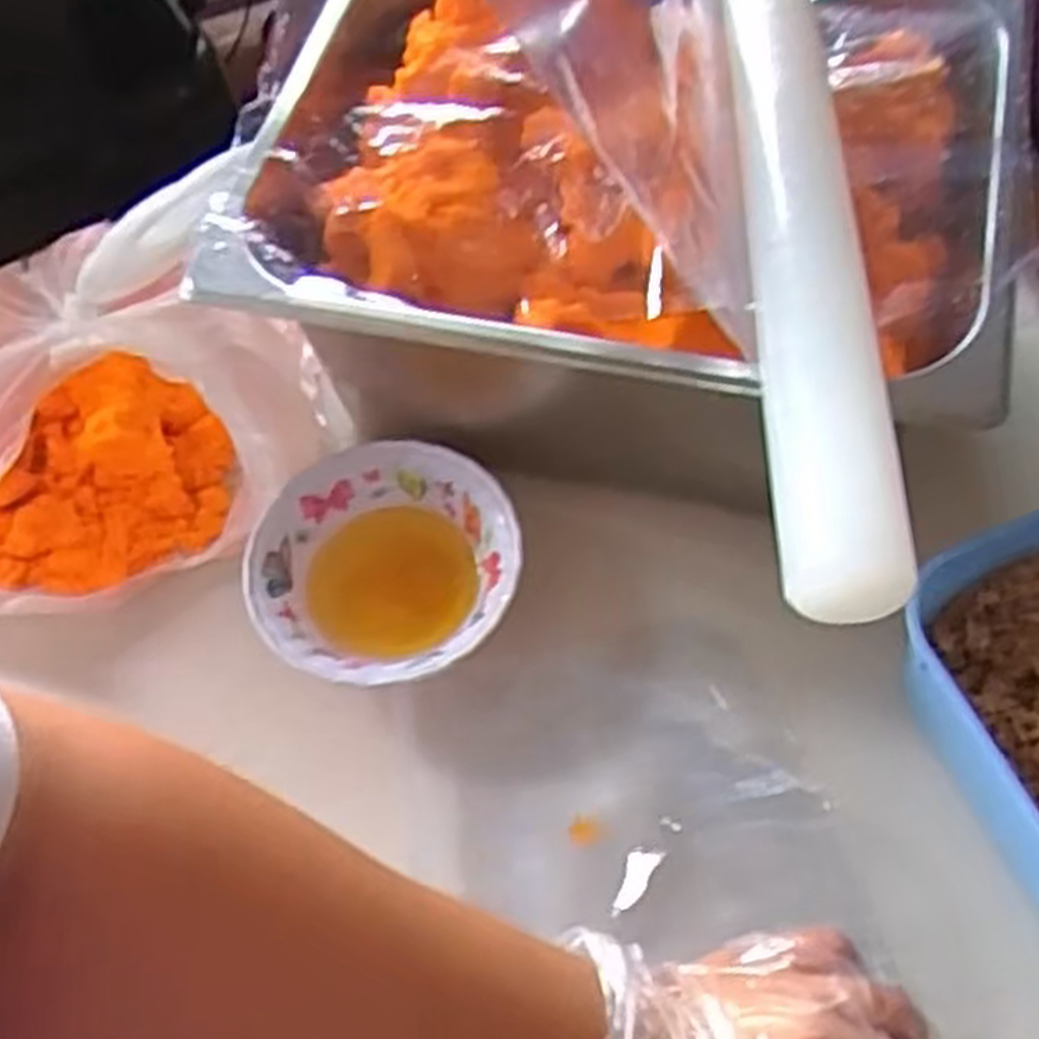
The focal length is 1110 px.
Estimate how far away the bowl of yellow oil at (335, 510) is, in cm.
51.5
